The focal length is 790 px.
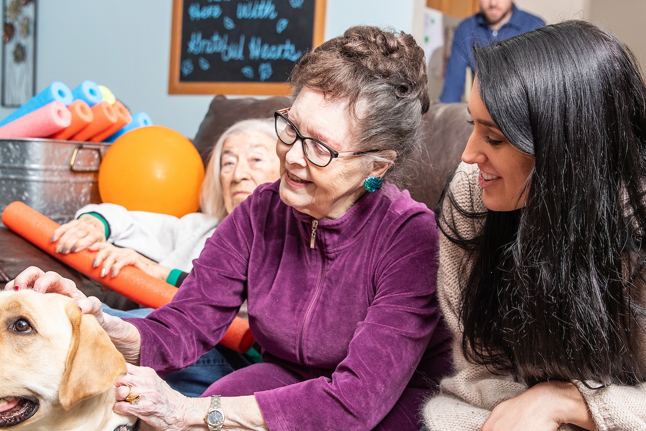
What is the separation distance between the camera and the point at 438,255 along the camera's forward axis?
133cm

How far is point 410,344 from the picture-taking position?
128 cm

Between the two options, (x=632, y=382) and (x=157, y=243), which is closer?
(x=632, y=382)

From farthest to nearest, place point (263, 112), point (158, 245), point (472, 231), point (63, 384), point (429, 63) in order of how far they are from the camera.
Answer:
point (429, 63)
point (263, 112)
point (158, 245)
point (472, 231)
point (63, 384)

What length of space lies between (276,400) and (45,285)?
40cm

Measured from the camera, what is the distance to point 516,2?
19.1 feet

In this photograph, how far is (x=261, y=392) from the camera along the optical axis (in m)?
1.19

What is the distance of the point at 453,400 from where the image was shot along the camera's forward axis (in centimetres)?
129

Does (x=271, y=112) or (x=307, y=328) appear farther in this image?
(x=271, y=112)

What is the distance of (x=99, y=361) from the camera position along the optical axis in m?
1.05

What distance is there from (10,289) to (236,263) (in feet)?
1.36

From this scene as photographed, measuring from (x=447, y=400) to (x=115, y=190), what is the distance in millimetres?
1215

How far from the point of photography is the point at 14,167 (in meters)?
2.02

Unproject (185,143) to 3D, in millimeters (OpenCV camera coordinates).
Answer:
(-391, -203, 2257)

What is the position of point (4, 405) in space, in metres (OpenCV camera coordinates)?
(-0.42, 0.25, 1.04)

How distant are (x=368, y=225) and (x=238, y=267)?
0.26 m

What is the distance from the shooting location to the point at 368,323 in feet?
4.12

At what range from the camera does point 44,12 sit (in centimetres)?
550

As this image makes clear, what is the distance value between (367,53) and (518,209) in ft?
1.19

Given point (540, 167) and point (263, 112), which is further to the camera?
point (263, 112)

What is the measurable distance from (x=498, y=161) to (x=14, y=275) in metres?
1.11

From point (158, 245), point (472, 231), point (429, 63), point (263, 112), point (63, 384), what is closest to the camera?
point (63, 384)

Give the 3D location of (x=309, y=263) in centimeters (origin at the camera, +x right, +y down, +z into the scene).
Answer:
(-2, 8, 139)
